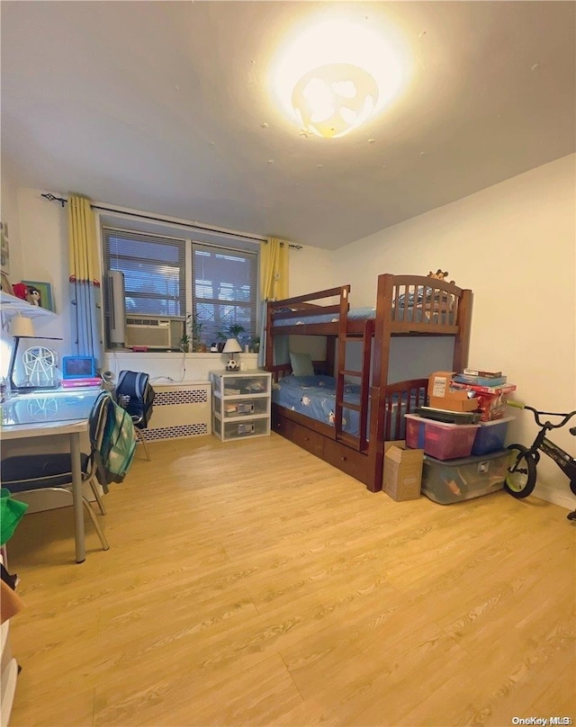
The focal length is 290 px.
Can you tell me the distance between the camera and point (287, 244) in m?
3.91

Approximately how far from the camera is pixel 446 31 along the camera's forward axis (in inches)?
49.3

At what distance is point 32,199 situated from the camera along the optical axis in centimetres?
272

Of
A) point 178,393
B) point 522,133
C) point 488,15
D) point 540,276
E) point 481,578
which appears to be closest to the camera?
point 488,15

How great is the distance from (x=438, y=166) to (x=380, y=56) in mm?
1111

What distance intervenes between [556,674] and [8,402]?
301cm

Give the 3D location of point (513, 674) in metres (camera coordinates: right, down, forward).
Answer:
(0.80, 1.10, 1.03)

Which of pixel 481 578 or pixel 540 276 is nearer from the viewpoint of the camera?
pixel 481 578

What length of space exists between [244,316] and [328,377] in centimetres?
146

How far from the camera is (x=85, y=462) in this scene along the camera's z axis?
63.9 inches

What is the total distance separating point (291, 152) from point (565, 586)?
299 cm

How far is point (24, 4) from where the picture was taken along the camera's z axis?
118cm

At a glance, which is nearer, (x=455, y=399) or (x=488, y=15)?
(x=488, y=15)

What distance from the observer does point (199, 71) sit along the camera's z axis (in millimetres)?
1462

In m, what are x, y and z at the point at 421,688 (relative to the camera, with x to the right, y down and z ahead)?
(0.45, 1.10, 0.98)

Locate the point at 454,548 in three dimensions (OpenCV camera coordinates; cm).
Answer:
(95, 105, 165)

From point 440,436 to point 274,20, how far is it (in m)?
2.44

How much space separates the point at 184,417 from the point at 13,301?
181cm

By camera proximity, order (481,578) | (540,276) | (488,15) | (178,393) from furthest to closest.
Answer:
(178,393) → (540,276) → (481,578) → (488,15)

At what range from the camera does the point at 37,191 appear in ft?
8.91

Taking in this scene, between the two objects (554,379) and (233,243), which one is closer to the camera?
(554,379)

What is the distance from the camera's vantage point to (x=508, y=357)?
2379 millimetres

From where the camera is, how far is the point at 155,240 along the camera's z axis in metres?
3.47
